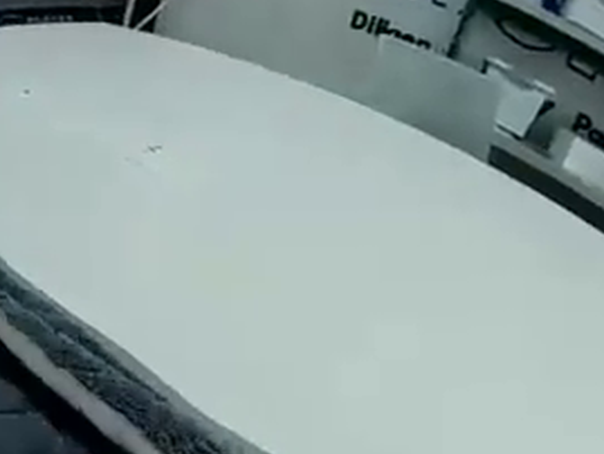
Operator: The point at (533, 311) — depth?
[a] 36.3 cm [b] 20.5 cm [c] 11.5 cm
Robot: a
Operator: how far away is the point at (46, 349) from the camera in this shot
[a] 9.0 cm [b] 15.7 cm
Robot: b
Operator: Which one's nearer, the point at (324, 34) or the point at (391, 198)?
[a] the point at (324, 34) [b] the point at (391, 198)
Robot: b
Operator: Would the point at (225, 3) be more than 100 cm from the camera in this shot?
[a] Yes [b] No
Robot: a
